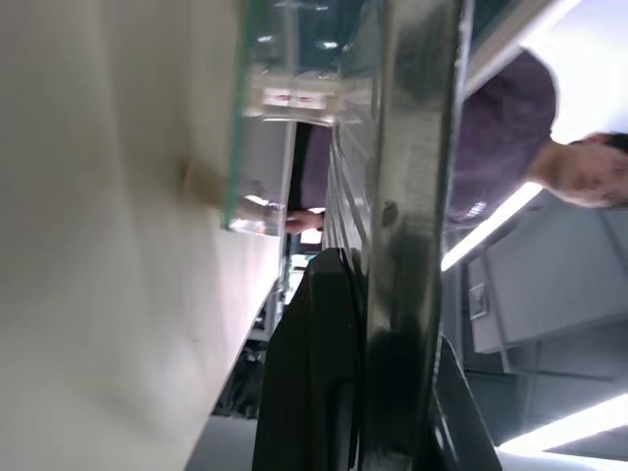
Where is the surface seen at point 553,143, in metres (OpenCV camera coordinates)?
(0.545, -0.213, 0.870)

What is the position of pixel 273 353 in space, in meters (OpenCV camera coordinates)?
(-0.007, 0.019, 0.064)

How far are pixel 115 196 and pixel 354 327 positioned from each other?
0.121 metres

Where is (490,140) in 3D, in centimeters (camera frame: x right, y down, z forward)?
(38.3, -21.0, 83.6)

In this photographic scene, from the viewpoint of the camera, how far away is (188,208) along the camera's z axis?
0.211 meters

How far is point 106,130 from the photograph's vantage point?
0.441 ft

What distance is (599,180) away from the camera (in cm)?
84.0

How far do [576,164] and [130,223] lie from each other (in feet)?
3.187

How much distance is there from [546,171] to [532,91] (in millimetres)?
182

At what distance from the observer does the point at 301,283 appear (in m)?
0.076

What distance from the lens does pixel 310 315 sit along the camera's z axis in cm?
6.7

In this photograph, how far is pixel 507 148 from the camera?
33.20 inches

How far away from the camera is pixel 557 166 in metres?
0.868

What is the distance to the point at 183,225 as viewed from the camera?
21.0 centimetres

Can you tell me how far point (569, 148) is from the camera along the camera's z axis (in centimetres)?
86.4
